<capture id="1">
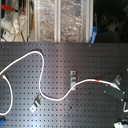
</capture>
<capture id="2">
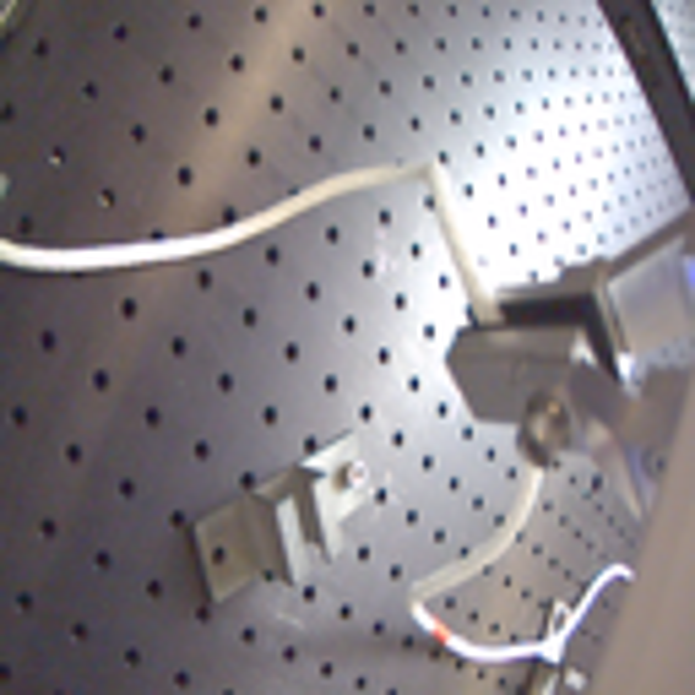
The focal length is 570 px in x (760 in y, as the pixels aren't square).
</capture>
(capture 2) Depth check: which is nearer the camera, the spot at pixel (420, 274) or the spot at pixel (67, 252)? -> The spot at pixel (67, 252)
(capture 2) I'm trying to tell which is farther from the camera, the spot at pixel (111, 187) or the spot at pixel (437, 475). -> The spot at pixel (437, 475)
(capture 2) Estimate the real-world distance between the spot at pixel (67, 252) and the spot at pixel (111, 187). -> ~2.8 centimeters
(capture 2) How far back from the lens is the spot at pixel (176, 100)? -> ~22.9 centimeters
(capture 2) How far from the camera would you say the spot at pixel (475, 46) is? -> ~34.8 centimeters
